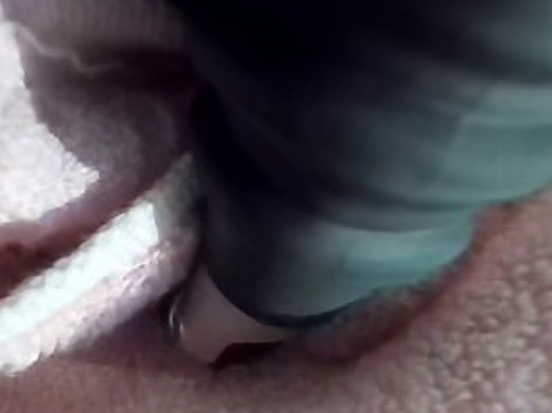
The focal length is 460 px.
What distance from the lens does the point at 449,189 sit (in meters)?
0.074

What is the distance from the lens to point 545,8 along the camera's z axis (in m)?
0.057

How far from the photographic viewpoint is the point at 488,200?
0.079m

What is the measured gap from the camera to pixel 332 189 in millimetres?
71

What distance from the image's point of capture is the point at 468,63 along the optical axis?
0.199ft

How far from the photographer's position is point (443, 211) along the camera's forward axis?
0.254ft

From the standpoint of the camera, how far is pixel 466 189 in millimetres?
75
